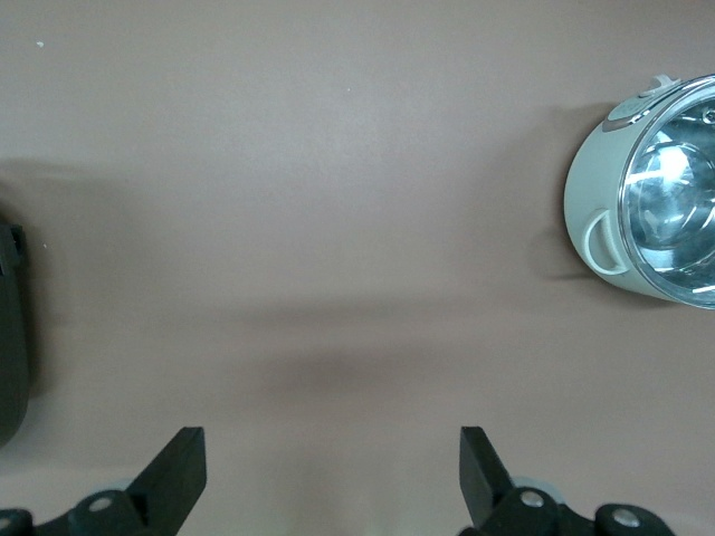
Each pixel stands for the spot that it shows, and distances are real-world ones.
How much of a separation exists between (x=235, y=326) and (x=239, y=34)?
369mm

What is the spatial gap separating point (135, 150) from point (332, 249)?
10.90 inches

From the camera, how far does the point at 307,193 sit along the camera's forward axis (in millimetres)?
558

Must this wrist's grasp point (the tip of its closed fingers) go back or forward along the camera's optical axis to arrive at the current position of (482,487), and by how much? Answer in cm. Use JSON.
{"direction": "back", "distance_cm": 4.0}

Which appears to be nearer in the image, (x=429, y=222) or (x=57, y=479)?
(x=429, y=222)

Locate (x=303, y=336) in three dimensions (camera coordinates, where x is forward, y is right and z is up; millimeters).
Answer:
(589, -78, -87)

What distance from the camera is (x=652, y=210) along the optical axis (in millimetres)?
541

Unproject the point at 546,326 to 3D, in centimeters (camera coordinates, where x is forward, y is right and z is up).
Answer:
(60.0, 25.9, -7.5)

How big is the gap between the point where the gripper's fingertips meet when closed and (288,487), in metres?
0.533

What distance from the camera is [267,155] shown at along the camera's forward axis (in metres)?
0.548

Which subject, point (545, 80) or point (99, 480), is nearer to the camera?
point (545, 80)

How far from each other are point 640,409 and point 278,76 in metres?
0.682

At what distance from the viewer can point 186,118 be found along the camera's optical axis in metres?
0.537

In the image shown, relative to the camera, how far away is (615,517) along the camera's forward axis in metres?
0.096

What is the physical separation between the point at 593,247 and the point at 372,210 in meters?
0.264

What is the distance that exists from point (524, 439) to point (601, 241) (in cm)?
31.9

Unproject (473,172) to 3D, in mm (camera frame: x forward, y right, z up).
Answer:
(561, 146, 130)

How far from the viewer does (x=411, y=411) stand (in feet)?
2.012

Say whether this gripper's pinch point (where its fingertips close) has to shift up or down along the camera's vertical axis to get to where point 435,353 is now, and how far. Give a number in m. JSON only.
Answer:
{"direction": "down", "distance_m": 0.049}

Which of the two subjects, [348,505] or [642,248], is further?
[348,505]

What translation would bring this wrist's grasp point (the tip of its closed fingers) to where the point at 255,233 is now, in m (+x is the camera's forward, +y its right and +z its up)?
(0.399, -0.127, 0.113)

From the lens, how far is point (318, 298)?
0.581 metres

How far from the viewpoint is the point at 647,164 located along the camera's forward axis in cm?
52.8

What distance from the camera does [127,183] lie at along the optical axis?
54.7 centimetres

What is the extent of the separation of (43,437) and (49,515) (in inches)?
4.75
